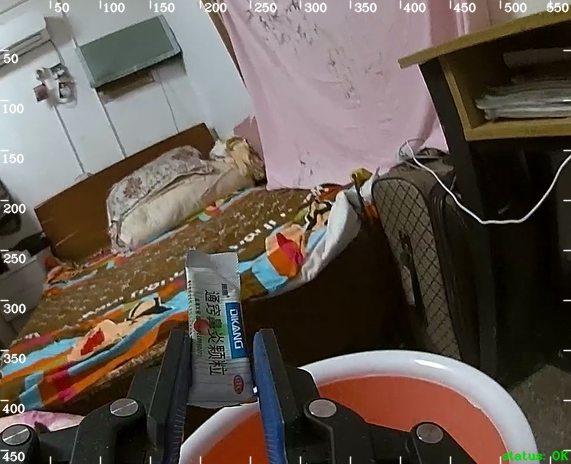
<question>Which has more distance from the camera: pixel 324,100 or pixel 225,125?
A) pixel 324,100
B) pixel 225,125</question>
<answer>B) pixel 225,125</answer>
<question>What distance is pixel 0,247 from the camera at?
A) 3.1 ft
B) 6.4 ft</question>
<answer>B) 6.4 ft</answer>
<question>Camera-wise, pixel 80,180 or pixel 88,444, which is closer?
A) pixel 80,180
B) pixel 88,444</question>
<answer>B) pixel 88,444</answer>
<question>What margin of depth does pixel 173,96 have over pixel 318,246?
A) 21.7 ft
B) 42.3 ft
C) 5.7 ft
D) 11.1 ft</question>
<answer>C) 5.7 ft</answer>
